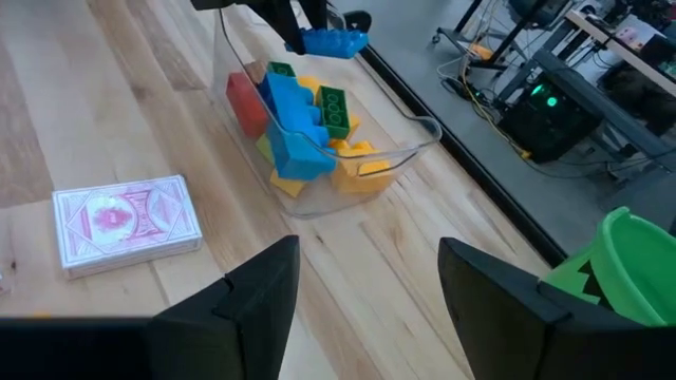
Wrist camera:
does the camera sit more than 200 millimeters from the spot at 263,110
yes

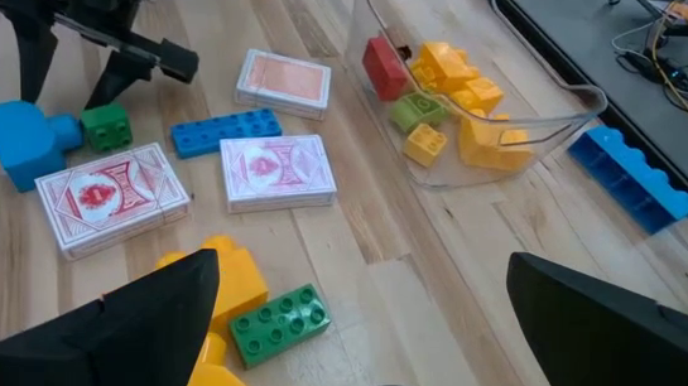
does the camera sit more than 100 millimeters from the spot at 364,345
yes

